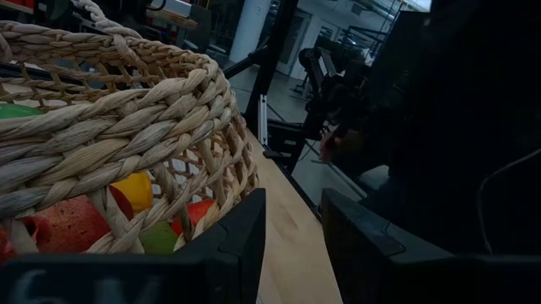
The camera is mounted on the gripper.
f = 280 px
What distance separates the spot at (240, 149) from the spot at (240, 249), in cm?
9.4 centimeters.

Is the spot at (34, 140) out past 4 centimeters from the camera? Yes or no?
Yes.

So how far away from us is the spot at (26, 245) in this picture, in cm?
8.2 centimeters.

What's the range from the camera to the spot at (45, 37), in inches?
8.5 inches.

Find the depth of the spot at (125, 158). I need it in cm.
9.6 centimeters.

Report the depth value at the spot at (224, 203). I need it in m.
0.133 meters.

